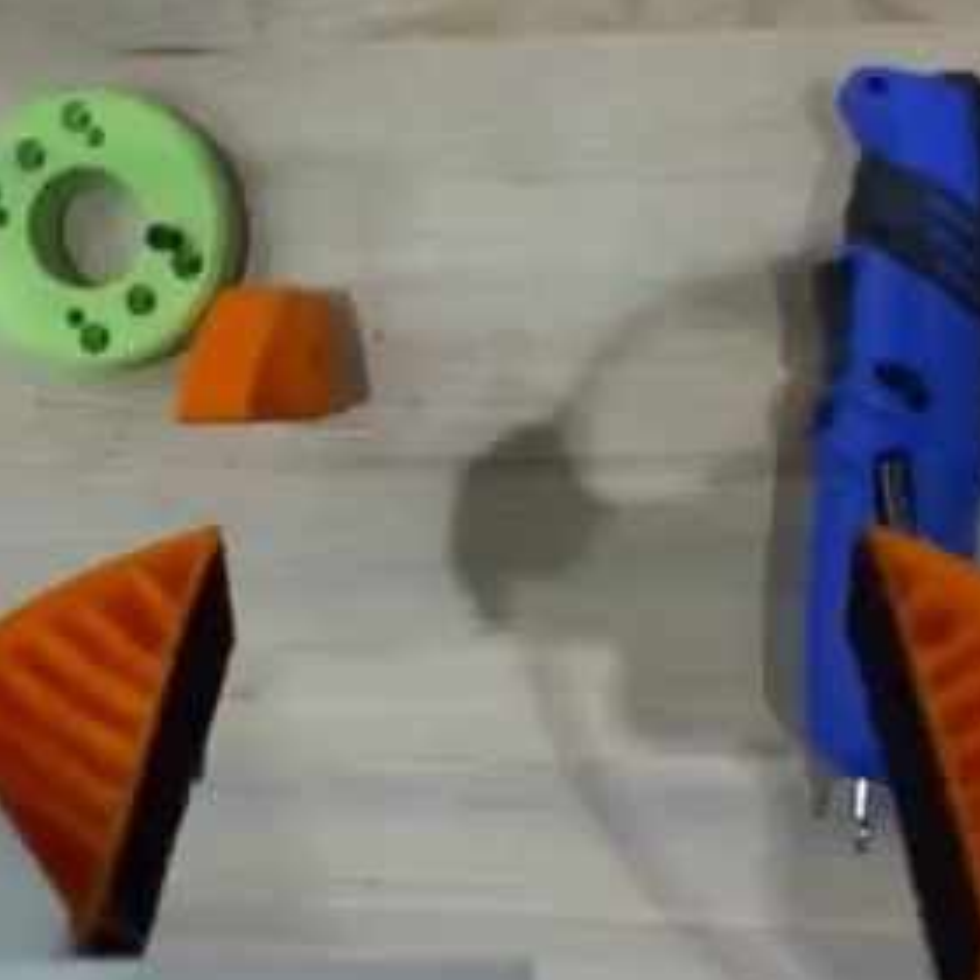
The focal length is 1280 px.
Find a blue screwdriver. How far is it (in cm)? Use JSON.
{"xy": [911, 288], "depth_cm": 35.4}
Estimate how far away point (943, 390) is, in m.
0.35
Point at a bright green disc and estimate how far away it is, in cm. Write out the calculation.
Pixel: (82, 138)
Opposite edges: (99, 92), (99, 362)
Apparent span = 362 - 92 = 270 px
Real span ~ 8.3 cm
Distance = focal length * real span / apparent span = 1280 * 8.3 / 270 = 39.3 cm
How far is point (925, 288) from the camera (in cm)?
35.3
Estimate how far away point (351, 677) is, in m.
0.42
